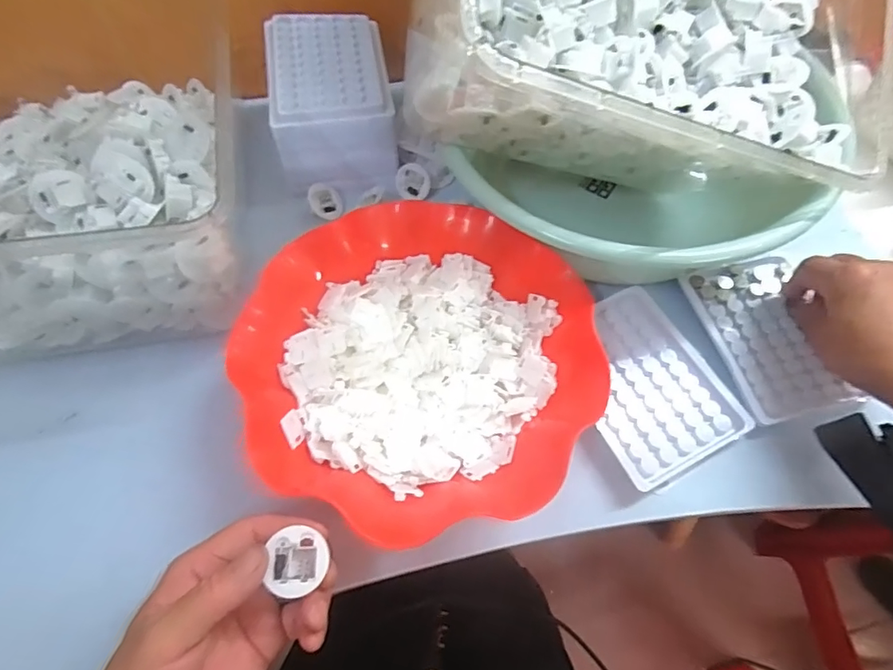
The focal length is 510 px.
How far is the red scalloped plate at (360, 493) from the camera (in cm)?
33.8
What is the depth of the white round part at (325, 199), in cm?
44.2
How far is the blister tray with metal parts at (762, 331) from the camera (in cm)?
38.3
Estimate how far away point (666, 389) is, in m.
0.360
